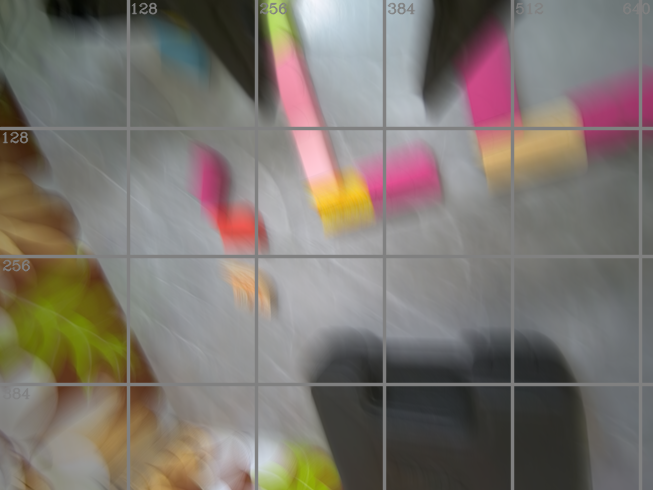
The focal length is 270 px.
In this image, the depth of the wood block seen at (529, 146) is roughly eighteen centimetres.
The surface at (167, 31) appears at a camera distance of thirty centimetres.
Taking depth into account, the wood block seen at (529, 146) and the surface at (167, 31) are thirty-six centimetres apart.
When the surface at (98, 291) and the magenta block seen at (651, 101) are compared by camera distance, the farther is the surface at (98, 291).
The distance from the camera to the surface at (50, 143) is fifty-one centimetres.
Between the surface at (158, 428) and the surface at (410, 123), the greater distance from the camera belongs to the surface at (158, 428).
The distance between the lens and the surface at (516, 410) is nineteen centimetres.
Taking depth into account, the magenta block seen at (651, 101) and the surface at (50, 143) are seventy-six centimetres apart.
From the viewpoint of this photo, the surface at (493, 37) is seventeen centimetres away.
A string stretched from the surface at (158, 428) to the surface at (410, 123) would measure seventy-nine centimetres.
